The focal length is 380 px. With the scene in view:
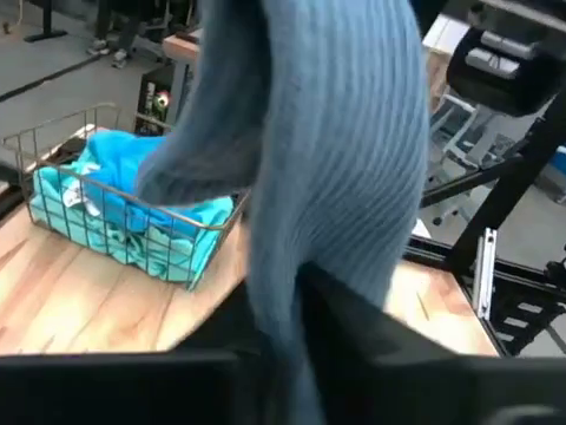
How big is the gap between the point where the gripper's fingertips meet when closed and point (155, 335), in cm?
35.7

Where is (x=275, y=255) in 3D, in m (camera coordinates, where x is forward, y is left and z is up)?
(0.078, 0.002, -0.009)

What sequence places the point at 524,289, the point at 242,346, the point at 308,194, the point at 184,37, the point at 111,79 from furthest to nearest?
the point at 111,79 > the point at 184,37 > the point at 524,289 > the point at 308,194 > the point at 242,346

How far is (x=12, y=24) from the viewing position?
391.1cm

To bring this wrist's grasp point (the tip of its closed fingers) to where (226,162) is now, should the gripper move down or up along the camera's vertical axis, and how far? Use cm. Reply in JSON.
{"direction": "up", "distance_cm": 3.3}

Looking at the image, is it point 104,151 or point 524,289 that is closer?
point 104,151

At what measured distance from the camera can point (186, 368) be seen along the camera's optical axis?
3.5cm

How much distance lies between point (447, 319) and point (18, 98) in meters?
3.17

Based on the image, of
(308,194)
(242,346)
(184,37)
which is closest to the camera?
(242,346)

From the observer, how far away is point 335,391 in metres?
0.08

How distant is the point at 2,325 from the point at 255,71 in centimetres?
41.8

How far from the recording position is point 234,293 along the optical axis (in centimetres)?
8.3

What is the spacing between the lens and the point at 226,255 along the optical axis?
0.57 metres

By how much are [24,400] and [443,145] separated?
3.69 m

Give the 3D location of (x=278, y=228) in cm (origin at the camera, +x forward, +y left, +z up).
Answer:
(7.8, 0.1, -0.3)

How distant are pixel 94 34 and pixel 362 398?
5.01 metres

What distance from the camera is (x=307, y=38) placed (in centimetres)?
7.3

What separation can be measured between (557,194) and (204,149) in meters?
5.48

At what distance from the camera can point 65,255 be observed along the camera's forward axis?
0.47 m

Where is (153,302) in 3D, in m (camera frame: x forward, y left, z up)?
(0.451, 0.157, -0.110)

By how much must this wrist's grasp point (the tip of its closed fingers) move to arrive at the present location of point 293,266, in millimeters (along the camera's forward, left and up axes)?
(-22, -1, 8)

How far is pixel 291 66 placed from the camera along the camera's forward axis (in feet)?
0.24

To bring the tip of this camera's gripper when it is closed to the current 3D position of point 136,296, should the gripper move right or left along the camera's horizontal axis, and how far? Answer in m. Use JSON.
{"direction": "left", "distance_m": 0.180}

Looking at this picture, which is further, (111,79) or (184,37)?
(111,79)

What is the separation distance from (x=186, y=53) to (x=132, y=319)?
1.63m

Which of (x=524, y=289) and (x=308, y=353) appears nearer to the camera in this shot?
(x=308, y=353)

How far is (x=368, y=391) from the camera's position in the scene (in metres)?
0.06
